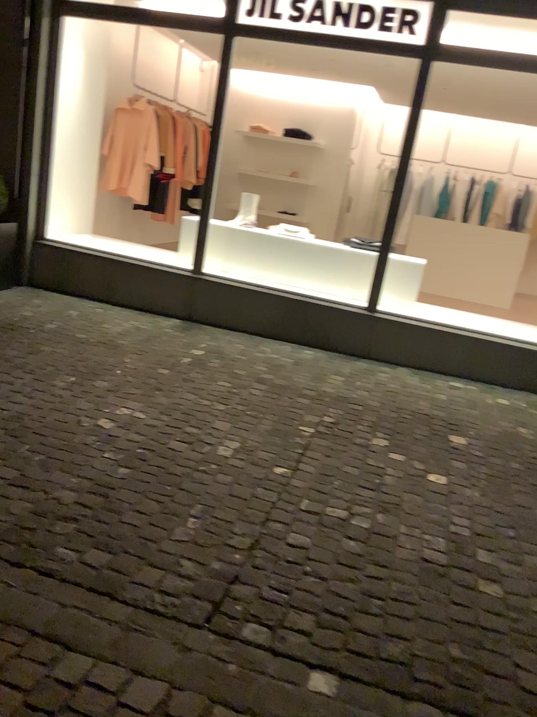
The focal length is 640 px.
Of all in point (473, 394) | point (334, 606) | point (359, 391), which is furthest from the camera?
point (473, 394)

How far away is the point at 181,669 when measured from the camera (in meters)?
1.80

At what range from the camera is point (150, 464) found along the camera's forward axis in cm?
291

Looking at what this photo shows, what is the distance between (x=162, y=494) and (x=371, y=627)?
102cm

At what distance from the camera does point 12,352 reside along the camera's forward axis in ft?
13.2

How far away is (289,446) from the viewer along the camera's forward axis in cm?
335

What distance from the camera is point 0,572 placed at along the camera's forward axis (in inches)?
81.0

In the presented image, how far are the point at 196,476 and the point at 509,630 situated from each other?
1395 millimetres

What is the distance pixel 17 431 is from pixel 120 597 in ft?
4.19

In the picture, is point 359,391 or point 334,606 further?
point 359,391

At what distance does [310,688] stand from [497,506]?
1574 millimetres

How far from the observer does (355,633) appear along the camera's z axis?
2060 mm

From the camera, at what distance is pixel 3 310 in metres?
4.92

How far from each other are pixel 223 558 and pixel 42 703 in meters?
0.84

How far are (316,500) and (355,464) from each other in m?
0.49

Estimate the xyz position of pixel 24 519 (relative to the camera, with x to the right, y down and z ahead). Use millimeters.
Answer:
(-907, 595, 2361)

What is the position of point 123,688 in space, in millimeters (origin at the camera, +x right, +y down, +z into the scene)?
(-385, 875, 1699)

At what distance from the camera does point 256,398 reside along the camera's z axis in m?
3.93

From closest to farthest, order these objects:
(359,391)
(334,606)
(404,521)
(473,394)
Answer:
(334,606)
(404,521)
(359,391)
(473,394)

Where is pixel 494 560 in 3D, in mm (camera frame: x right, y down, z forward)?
(907, 811, 2574)

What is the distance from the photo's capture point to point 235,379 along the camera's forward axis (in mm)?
4188

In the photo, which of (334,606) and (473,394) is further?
(473,394)
